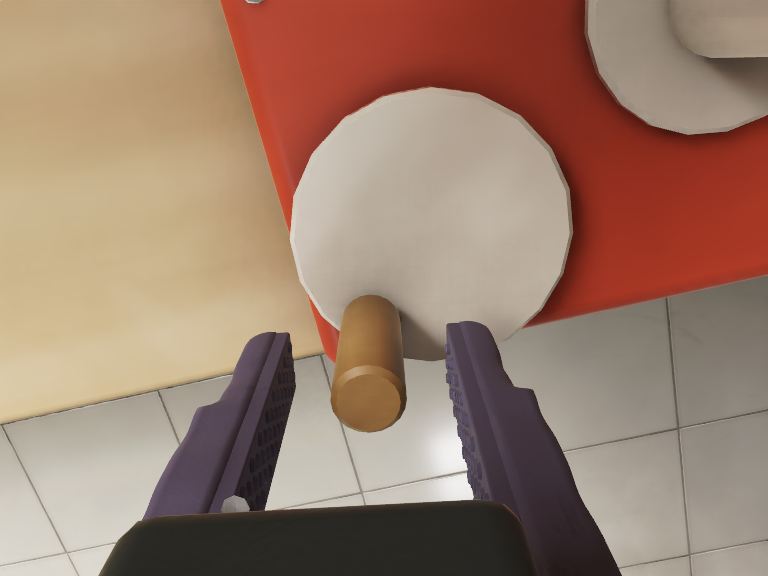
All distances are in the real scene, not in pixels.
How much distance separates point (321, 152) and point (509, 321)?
76 mm

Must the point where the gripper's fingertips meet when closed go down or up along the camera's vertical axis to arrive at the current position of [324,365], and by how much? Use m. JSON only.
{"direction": "down", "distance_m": 0.120}

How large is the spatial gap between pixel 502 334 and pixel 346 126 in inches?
3.10

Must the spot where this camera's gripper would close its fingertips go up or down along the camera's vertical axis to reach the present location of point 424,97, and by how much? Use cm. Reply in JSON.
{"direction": "up", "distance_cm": 7.0}

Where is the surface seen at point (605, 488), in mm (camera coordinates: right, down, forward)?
(427, 387, 1207)

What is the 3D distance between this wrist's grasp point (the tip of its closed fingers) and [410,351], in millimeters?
31

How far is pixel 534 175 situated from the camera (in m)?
0.178

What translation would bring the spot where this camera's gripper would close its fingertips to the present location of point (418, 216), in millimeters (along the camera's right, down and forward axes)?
(14, -39, 14)

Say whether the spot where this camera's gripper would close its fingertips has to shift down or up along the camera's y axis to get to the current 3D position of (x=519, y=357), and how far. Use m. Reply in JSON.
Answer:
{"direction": "down", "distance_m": 0.105}

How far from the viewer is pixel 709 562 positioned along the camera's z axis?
4.166 feet

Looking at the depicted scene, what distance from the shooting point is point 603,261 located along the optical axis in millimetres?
202

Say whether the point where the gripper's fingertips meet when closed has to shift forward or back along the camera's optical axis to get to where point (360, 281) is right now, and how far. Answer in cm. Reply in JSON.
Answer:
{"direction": "forward", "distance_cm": 2.1}

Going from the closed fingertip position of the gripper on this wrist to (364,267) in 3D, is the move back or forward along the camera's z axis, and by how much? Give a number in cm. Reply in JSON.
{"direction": "forward", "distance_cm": 1.9}

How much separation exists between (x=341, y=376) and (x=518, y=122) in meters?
0.086

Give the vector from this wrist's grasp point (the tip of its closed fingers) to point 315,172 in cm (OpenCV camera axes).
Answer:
(-1.6, -5.1, 1.0)

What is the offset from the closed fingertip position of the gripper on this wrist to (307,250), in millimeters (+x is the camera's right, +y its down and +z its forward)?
(-19, -29, 17)

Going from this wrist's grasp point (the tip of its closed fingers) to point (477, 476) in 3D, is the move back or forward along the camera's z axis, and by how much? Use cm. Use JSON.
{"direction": "back", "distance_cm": 5.8}

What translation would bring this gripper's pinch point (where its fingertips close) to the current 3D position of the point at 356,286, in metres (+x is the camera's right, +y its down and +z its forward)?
(-0.005, -0.019, 0.021)

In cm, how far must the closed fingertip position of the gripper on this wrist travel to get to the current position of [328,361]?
95.4

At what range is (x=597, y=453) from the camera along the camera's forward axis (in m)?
1.180
